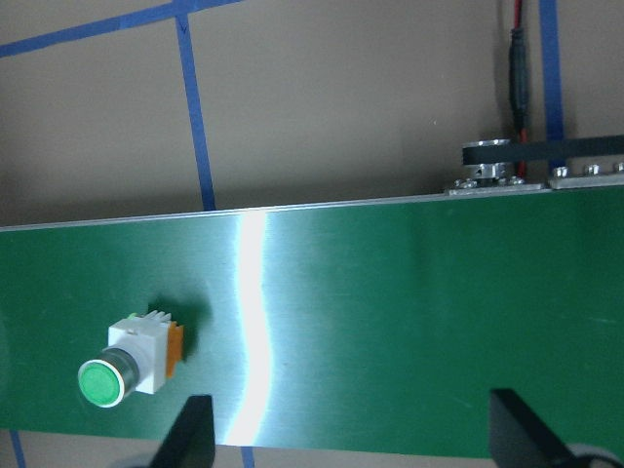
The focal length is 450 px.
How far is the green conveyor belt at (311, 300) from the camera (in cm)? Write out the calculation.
Physical span ≈ 14.6 cm
Endpoints: (311, 208), (312, 447)
Apparent span = √((312 − 311)² + (447 − 208)²) = 239 px
Distance = focal length × physical span / apparent span = 450 × 14.6 / 239 = 27.5 cm
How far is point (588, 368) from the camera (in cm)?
23.6
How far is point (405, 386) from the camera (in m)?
0.259
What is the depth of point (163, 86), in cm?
33.7
